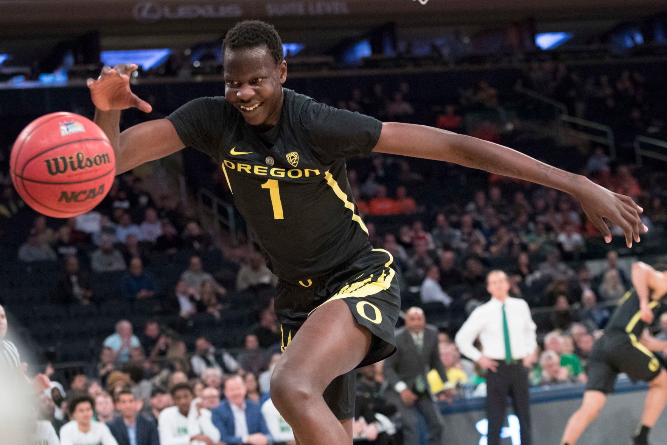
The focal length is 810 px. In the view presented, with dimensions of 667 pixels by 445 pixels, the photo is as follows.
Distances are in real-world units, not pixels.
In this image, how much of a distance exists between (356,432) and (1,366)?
637cm

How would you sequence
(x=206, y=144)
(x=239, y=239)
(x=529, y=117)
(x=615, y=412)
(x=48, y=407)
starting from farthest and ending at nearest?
1. (x=529, y=117)
2. (x=239, y=239)
3. (x=615, y=412)
4. (x=48, y=407)
5. (x=206, y=144)

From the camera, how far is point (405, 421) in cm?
814

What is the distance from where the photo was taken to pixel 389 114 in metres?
17.2

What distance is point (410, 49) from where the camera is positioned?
808 inches

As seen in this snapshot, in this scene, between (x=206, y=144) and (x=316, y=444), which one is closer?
(x=316, y=444)

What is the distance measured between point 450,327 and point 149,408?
15.3 ft

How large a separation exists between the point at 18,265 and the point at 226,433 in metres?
5.41

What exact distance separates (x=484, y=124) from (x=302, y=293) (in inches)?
554

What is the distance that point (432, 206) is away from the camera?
50.1ft

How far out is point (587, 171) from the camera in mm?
16922

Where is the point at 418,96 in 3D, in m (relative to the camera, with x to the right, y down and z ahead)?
(1.97, -2.93, 18.80)

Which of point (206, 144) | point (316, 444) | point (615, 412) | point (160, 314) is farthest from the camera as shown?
point (160, 314)

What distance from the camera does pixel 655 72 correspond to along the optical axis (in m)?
20.2

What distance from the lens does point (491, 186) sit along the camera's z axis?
1590 cm

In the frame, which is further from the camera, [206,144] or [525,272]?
[525,272]

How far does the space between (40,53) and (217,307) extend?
35.4 feet

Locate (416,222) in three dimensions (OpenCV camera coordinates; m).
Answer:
(1.41, -0.01, 13.76)

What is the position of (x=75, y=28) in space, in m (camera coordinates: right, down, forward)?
(-5.27, -3.96, 16.55)

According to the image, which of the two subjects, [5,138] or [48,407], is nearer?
[48,407]

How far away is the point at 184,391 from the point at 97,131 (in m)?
4.74

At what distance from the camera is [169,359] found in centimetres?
929

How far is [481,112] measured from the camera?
17.9m
